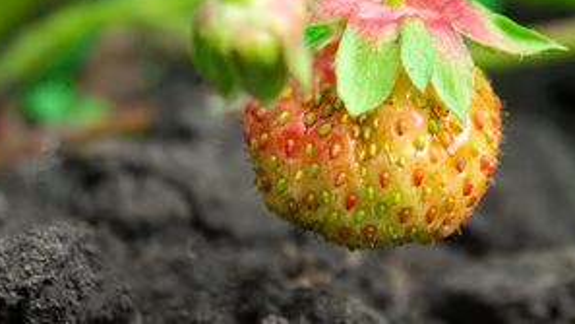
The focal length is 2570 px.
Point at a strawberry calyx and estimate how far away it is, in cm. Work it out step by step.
Pixel: (411, 39)
Opposite edges: (308, 33), (562, 47)
Size in pixels = sqrt((562 - 308)^2 + (47 - 33)^2) = 254 px
Actual size: about 2.5 cm
Depth = focal length * actual size / size in pixels = 2570 * 2.5 / 254 = 25.3 cm
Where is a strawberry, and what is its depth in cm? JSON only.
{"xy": [388, 115], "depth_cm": 25.7}
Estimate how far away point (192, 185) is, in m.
0.343
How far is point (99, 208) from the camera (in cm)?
33.4
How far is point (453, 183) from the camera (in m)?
0.258
